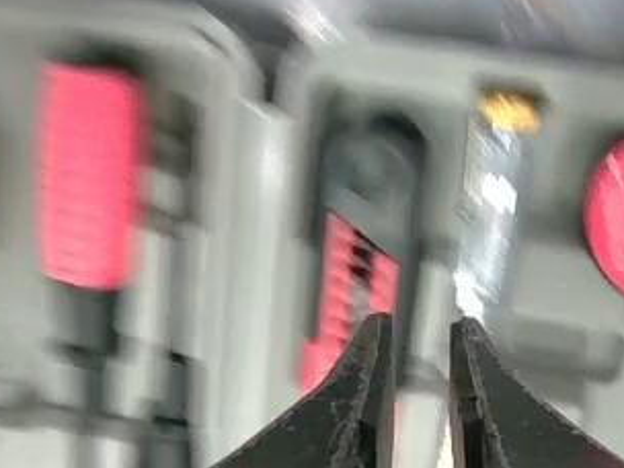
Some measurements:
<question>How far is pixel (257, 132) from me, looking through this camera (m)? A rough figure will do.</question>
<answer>0.19</answer>
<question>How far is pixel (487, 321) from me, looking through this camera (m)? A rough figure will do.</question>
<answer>0.19</answer>
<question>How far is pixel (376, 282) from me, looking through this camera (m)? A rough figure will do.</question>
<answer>0.19</answer>
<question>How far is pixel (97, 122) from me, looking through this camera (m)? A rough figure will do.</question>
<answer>0.20</answer>
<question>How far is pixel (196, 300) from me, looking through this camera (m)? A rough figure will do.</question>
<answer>0.21</answer>
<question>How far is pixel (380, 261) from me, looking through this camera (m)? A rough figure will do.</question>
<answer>0.19</answer>
